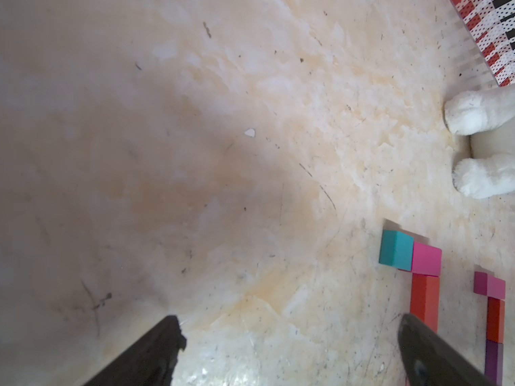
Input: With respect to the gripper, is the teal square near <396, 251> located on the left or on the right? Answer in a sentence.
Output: The lateral correction needed for the teal square near <396, 251> is to the right.
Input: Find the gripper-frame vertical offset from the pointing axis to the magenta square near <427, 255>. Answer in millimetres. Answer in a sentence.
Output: For the arm to point straight at the magenta square near <427, 255>, its up/down shift in the gripper frame is 66 millimetres down.
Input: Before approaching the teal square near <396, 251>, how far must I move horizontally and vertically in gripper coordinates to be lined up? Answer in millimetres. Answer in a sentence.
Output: The alignment correction needed for the teal square near <396, 251> in the tool frame is 96 millimetres to the right and 42 millimetres down.
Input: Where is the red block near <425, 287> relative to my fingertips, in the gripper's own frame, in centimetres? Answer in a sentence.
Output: Measured from the fingertips in the gripper's own frame, the red block near <425, 287> lies 13.9 centimetres to the right, 9.0 centimetres down and 10.4 centimetres forward.
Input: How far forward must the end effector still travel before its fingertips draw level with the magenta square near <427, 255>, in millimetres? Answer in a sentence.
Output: Projected onto the approach axis, the distance from the fingertips to the magenta square near <427, 255> comes to 120 millimetres.
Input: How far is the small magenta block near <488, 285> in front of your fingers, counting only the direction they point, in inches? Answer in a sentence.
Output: The gripper's remaining advance to be level with the small magenta block near <488, 285> is 7.0 inches.
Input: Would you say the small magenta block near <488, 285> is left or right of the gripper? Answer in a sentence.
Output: With the gripper as reference, the small magenta block near <488, 285> sits to the right.
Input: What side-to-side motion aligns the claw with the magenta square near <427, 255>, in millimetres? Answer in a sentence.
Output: The side offset from the fingertips to the magenta square near <427, 255> works out to 143 millimetres to the right.
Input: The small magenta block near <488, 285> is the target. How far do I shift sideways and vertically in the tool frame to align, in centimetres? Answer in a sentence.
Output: Aligning the claw with the small magenta block near <488, 285> in the gripper's frame takes 29.1 centimetres to the right and 16.6 centimetres down.
